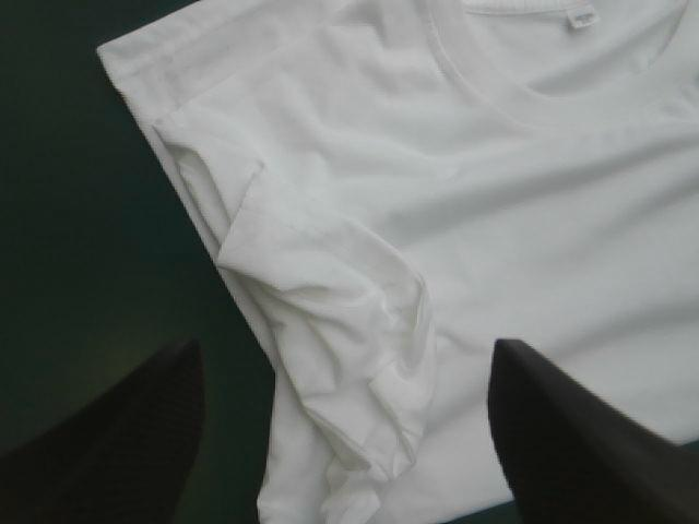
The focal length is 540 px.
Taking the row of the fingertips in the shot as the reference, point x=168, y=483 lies below it.
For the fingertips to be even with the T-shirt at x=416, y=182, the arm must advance 19.6 centimeters.
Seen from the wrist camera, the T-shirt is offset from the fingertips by 4.1 centimeters to the right.
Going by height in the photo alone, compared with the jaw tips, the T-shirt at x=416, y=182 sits higher.
